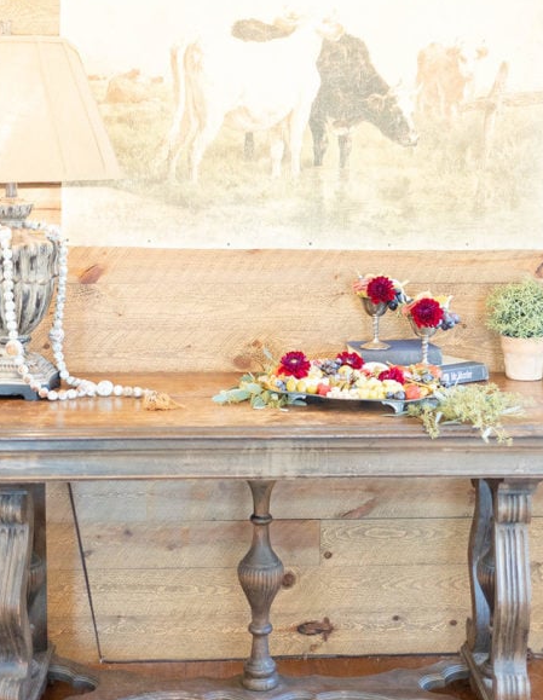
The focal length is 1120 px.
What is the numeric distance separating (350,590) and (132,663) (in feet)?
1.93

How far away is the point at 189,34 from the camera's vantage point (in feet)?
8.74

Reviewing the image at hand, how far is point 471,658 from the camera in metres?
2.71

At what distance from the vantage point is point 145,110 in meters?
2.69

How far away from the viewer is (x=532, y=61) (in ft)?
8.89

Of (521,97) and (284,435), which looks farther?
(521,97)

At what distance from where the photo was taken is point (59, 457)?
2.26 metres

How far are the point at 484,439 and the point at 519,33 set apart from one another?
1066mm

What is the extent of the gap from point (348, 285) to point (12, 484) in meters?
0.96

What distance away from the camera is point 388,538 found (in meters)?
2.90

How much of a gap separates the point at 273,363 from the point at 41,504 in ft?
2.13

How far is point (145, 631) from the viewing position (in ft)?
9.54

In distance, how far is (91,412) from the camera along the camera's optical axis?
2354 mm

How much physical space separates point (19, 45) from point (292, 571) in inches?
57.9

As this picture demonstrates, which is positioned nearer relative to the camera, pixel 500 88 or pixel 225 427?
pixel 225 427

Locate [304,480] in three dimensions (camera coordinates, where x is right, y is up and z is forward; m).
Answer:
(0.08, -0.33, 2.86)

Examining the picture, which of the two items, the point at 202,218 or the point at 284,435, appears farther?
the point at 202,218

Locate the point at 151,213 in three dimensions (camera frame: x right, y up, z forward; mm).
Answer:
(-295, 337, 2734)

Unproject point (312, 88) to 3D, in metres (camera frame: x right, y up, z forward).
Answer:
(0.10, 0.64, 2.70)

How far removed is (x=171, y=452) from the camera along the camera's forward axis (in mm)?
2274

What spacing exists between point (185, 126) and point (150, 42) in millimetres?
216
